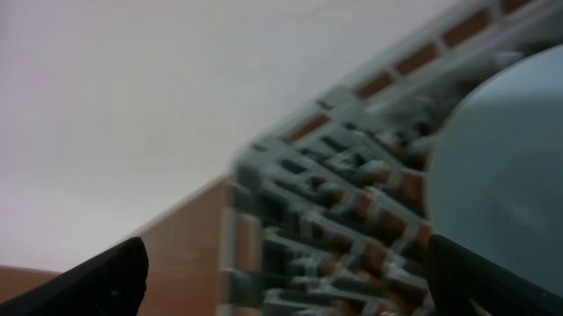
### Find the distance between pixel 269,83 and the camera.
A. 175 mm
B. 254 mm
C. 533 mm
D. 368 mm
D. 368 mm

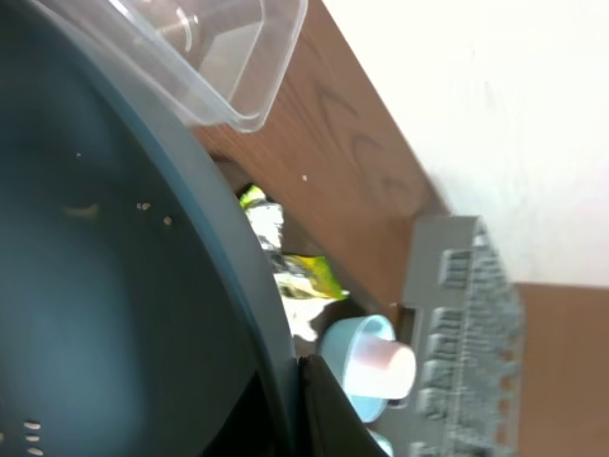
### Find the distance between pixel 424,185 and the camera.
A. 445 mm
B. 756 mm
B. 756 mm

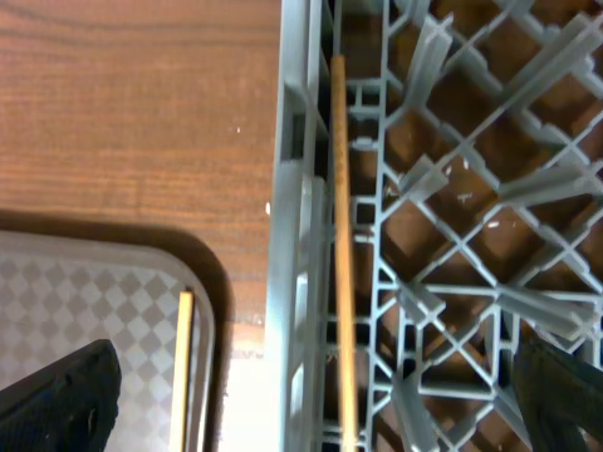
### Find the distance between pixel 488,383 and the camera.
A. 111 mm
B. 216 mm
B. 216 mm

